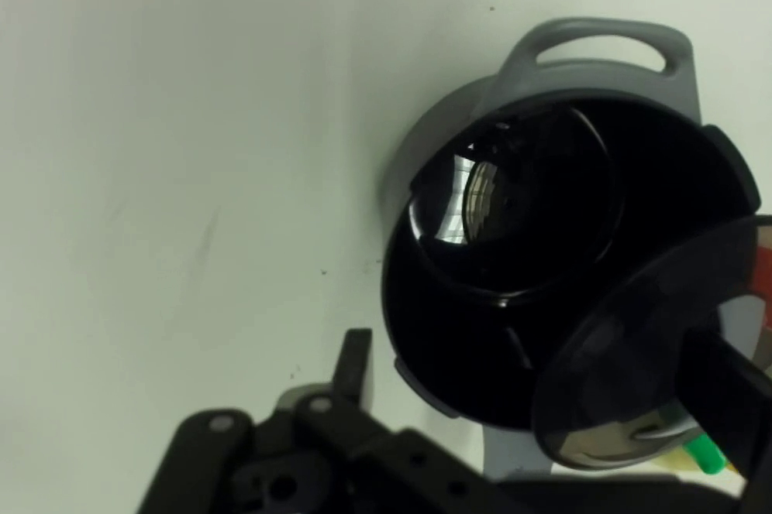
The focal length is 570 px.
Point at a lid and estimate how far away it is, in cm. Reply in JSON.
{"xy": [759, 258], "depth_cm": 17.0}
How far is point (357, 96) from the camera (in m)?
0.227
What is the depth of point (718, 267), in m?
0.166
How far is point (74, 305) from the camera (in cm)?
26.3
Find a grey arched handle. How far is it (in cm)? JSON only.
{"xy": [528, 78], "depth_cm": 15.2}
